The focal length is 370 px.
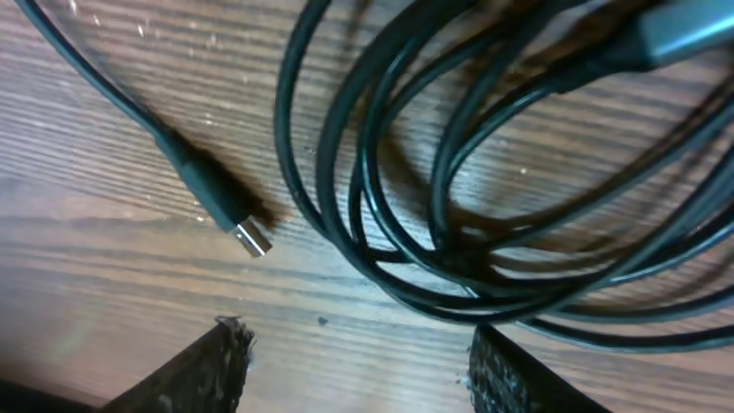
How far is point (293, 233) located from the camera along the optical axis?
0.438ft

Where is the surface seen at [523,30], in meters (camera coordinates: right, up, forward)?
(0.035, 0.038, 0.080)

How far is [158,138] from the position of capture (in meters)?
0.119

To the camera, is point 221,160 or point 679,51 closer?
point 679,51

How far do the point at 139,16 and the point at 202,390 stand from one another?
0.324 ft

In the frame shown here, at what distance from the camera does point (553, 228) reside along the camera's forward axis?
0.347 ft

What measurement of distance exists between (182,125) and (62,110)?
48 mm

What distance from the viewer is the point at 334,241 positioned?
4.41 inches

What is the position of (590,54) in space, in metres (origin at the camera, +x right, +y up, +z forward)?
(0.046, 0.031, 0.075)

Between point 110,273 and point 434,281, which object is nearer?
point 434,281

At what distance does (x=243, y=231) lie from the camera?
12.4 cm

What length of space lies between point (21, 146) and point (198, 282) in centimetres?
8.6

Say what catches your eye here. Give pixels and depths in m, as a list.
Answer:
- silvery-tipped plug (249, 238): 0.125 m

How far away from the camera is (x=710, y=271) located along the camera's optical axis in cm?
10.3

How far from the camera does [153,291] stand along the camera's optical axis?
0.177 m

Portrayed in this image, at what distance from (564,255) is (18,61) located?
0.184 m

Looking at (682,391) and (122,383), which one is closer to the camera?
(682,391)

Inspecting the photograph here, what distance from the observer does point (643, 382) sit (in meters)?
0.131
